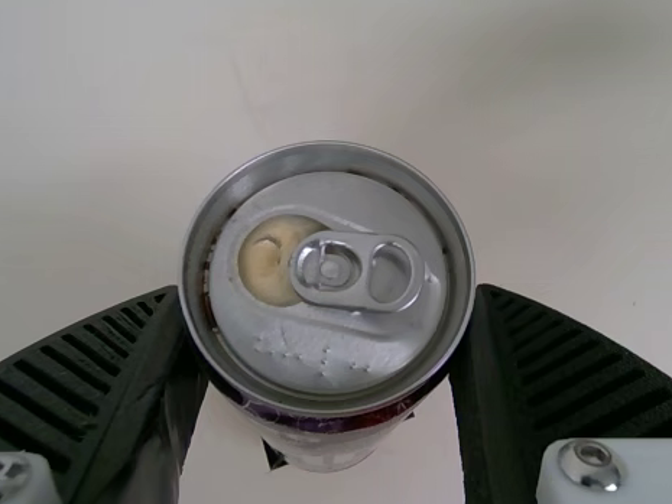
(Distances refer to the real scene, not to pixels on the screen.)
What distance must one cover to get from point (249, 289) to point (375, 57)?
10.39 inches

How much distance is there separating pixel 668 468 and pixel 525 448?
19 mm

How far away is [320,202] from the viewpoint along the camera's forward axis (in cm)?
11.9

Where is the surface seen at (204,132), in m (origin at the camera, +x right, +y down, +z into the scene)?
(-0.071, -0.065, 0.310)

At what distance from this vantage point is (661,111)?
350 millimetres

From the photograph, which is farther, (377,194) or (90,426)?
(377,194)

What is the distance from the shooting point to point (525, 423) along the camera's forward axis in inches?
3.27

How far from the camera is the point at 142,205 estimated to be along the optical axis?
0.956 feet

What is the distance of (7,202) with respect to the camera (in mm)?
285

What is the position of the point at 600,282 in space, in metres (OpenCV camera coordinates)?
(0.146, 0.017, 0.304)

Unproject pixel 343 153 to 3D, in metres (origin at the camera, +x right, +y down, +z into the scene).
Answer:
(0.002, -0.021, 0.123)

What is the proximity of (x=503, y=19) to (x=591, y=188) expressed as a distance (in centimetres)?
12.7

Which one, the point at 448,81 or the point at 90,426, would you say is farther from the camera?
the point at 448,81

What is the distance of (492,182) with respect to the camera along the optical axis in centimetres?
31.8

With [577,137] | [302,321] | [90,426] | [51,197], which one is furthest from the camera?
[577,137]

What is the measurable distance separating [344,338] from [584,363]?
0.140ft

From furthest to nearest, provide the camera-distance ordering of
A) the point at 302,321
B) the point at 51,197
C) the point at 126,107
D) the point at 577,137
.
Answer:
the point at 577,137, the point at 126,107, the point at 51,197, the point at 302,321

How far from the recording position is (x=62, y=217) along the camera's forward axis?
28.5 centimetres

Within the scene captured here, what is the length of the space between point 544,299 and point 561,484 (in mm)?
246

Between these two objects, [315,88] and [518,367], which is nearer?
[518,367]

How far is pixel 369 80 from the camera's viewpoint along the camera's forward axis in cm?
33.3

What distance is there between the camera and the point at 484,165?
0.32 m
